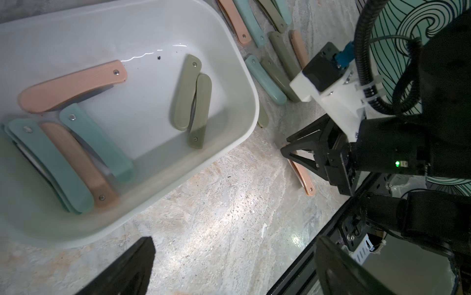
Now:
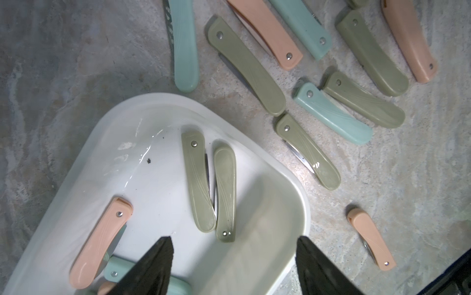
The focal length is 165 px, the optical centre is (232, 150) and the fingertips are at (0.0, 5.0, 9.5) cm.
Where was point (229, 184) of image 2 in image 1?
[206, 103]
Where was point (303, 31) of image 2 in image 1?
[252, 28]
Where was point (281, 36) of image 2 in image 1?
[241, 24]
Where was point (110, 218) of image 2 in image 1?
[106, 70]
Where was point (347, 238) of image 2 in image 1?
[272, 172]
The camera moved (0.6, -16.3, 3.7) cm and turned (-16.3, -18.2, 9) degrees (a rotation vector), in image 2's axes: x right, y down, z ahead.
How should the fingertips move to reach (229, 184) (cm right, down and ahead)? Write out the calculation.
In image 1: (206, 103)
Lens distortion: small
With the camera's turn undone = (206, 103) rotated by (16.3, 18.2, -9) degrees = (247, 48)
Parallax in y = 48 − 184 = -136 px
Pixels from centre = 48 − 150 = -102 px
Depth = (focal length × move down − pixels from centre × move ahead) / parallax = (165 × (-16.3) − (-102) × 3.7) / (-136) = (-2689.5 − (-377.4)) / (-136) = -2312.1 / (-136) = 17.0 cm
Right of the camera ≈ -0.3 cm
Down from the camera ≈ 3.2 cm
Offset = (right, down, depth) − fingertips = (-0.3, 3.2, 17.0) − (0.0, 5.0, 9.5) = (-0.3, -1.8, 7.5) cm
Between the fingers? no
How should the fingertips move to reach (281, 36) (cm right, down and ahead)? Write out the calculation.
In image 1: (241, 24)
Lens distortion: small, but non-square pixels can throw off triangulation
Estimated depth ≈ 15.6 cm
Right of the camera ≈ 4.7 cm
Down from the camera ≈ -10.1 cm
Offset = (right, down, depth) − fingertips = (4.7, -10.1, 15.6) − (0.0, 5.0, 9.5) = (4.7, -15.1, 6.1) cm
Between the fingers? no
